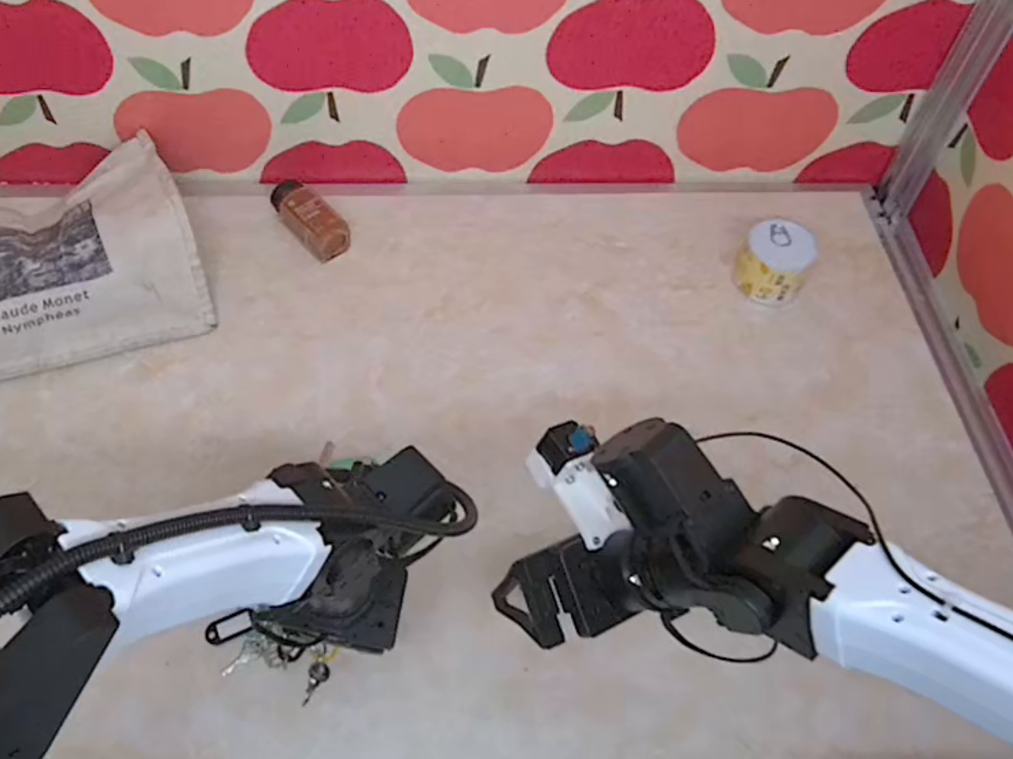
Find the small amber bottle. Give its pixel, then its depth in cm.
(309, 216), 116.2 cm
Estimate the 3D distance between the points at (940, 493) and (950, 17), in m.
0.51
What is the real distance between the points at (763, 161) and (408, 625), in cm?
73.9
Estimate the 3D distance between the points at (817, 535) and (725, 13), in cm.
69.4
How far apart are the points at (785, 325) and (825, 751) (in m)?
0.45
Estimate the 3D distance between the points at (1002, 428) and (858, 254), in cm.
23.8
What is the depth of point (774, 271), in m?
1.09
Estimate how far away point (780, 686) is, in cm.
85.6
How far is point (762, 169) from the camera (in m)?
1.26
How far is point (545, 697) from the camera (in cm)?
85.4
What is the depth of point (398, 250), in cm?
118.3
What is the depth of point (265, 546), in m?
0.58
